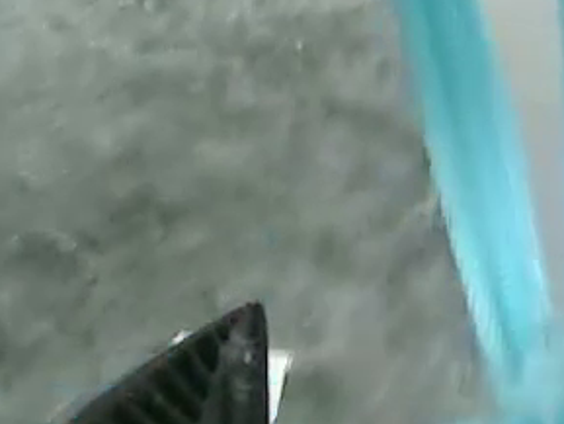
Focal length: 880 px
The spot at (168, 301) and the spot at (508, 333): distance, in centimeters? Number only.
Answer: 11.4
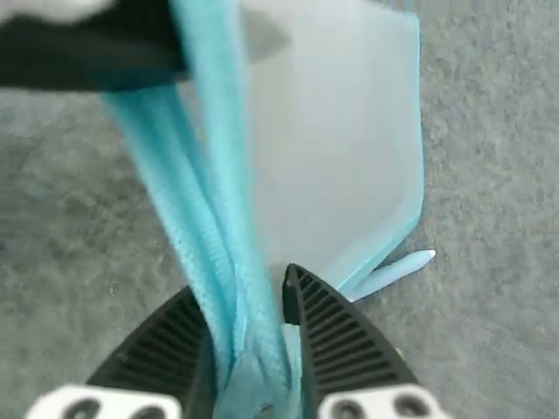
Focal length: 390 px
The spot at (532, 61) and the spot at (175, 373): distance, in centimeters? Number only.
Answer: 34.7
